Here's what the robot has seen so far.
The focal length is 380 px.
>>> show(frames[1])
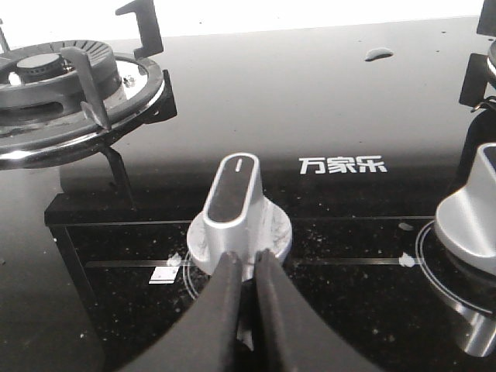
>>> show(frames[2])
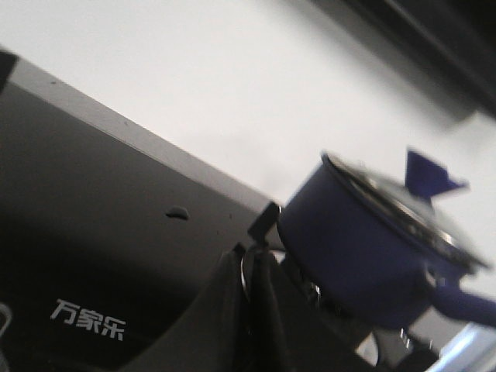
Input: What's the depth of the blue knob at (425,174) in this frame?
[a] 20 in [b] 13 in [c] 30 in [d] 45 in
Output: [b] 13 in
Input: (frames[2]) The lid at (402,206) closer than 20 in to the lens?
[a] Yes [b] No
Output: [a] Yes
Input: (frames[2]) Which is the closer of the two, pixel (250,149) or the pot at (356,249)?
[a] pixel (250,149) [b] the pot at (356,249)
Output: [b] the pot at (356,249)
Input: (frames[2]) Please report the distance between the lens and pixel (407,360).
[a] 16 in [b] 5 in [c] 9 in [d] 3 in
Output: [a] 16 in
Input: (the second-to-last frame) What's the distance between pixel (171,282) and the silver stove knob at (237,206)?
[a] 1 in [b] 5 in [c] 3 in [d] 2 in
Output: [d] 2 in
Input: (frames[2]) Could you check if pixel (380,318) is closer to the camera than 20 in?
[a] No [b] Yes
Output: [b] Yes
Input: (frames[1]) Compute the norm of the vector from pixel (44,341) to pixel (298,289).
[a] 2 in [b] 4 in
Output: [b] 4 in
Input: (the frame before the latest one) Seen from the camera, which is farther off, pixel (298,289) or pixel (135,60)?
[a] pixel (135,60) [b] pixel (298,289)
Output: [a] pixel (135,60)
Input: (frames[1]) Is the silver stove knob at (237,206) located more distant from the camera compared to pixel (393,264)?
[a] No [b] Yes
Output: [a] No
